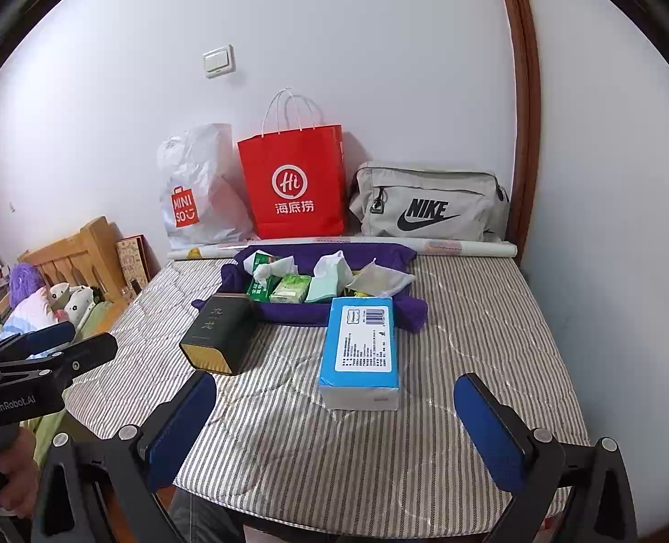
The surface at column 284, row 129 — depth? Answer in centimetres.
=> 66.7
Distance from camera to the surface at column 508, row 212 minus distance to the surface at column 370, row 453: what is it? Answer in centimetres.
=> 43.1
Distance to the surface at column 369, row 90 exceeds distance to the surface at column 442, row 469 by how much? Answer in centimetres.
=> 35.5
